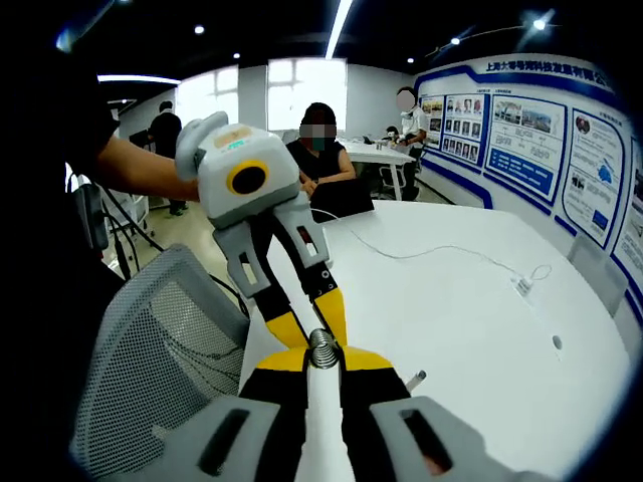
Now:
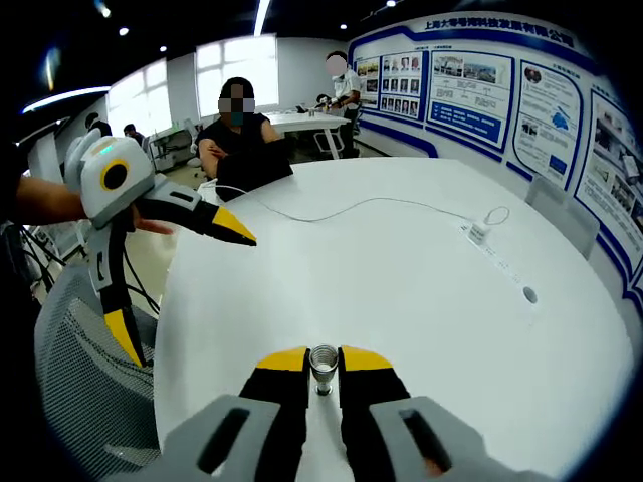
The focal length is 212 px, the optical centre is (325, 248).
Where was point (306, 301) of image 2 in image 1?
[395, 324]
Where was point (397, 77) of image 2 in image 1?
[460, 119]
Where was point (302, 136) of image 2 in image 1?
[367, 167]
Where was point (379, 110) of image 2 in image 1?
[440, 151]
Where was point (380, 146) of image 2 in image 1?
[439, 187]
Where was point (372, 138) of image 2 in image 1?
[432, 178]
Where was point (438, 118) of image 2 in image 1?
[496, 166]
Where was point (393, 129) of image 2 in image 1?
[453, 171]
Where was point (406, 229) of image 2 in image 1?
[469, 276]
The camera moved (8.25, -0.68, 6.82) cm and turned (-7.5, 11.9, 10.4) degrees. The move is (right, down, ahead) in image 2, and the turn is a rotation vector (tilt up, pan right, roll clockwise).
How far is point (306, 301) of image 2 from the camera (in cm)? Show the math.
Same point in image 1: (395, 324)
Lens distortion: too large to triangulate
Depth ≈ 26.5 cm
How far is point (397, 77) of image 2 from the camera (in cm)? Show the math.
Same point in image 1: (460, 119)
Lens distortion: too large to triangulate
Depth ≈ 227.9 cm
